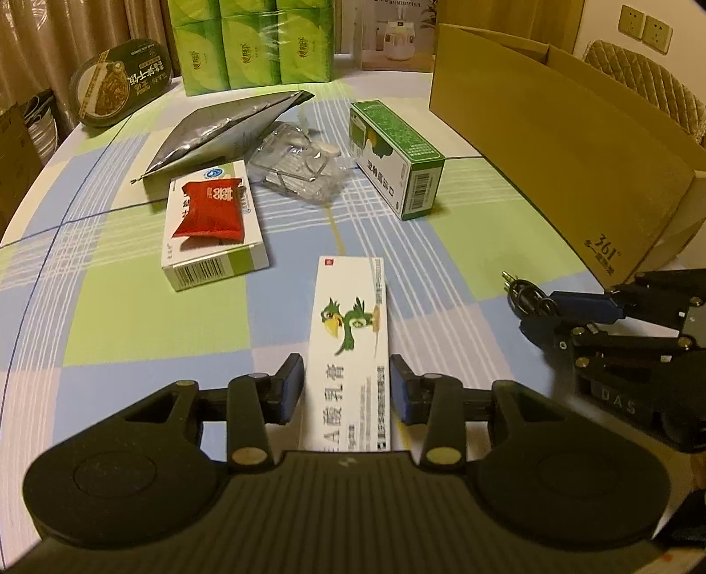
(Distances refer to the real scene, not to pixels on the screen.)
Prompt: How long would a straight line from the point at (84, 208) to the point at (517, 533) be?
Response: Best guess: 0.407 meters.

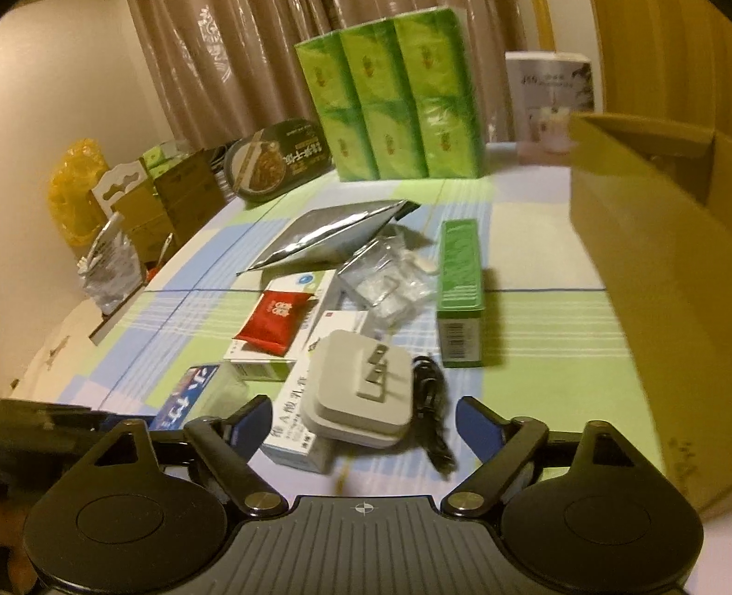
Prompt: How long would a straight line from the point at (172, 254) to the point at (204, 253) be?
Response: Best guess: 0.754 meters.

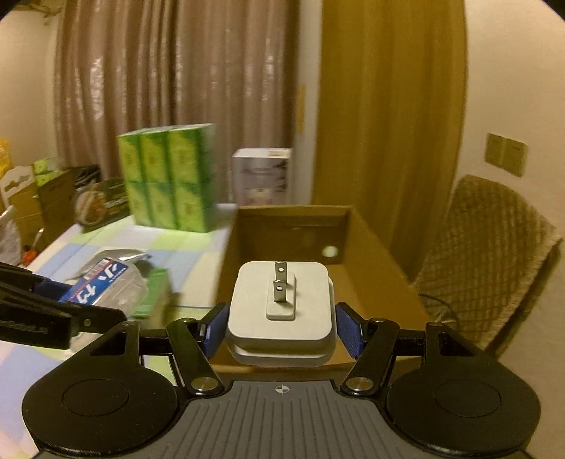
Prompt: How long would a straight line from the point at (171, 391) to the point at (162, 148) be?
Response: Best guess: 0.613 meters.

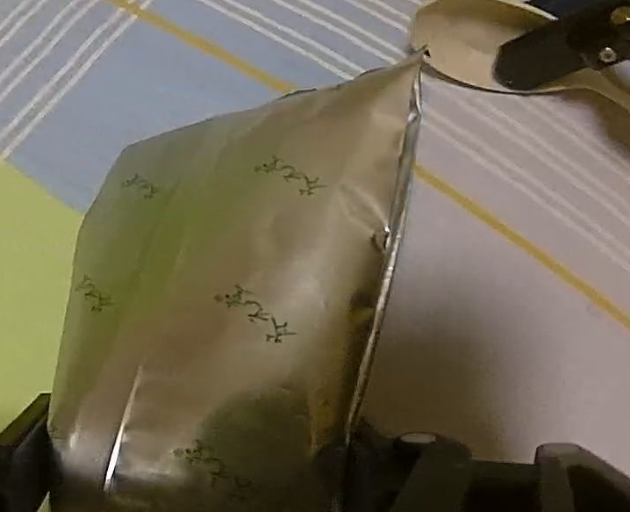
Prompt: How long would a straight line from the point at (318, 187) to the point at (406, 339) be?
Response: Best guess: 0.074 meters.

